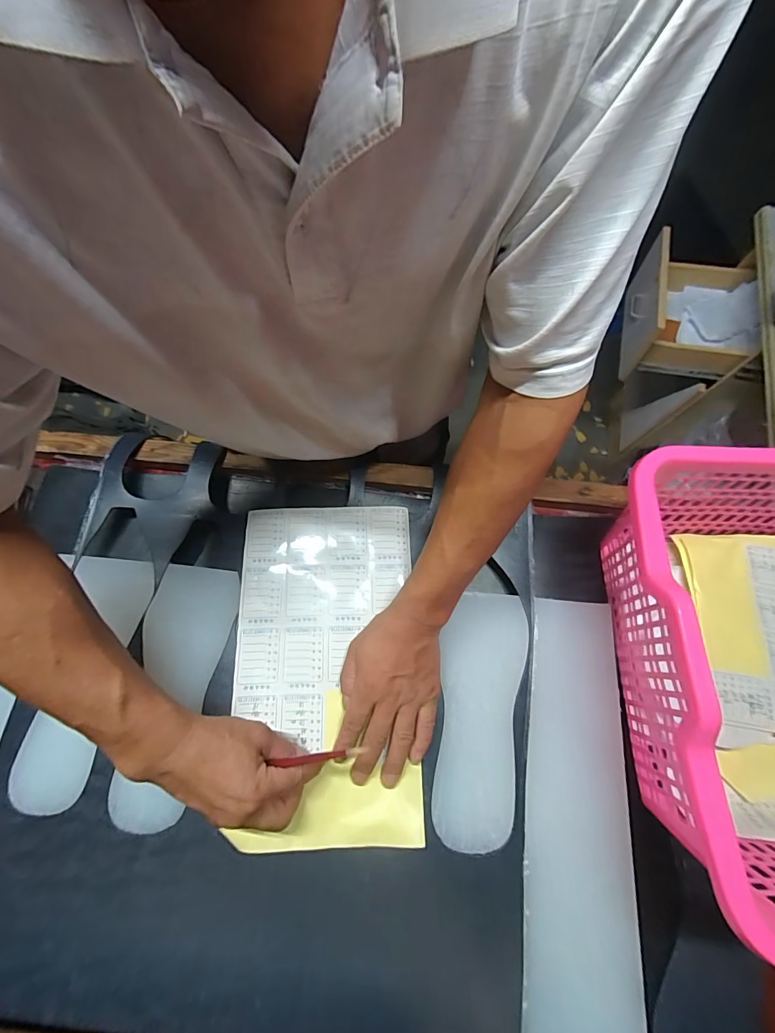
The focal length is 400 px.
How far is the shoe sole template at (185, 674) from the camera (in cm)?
44.1
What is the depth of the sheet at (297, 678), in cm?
44.7
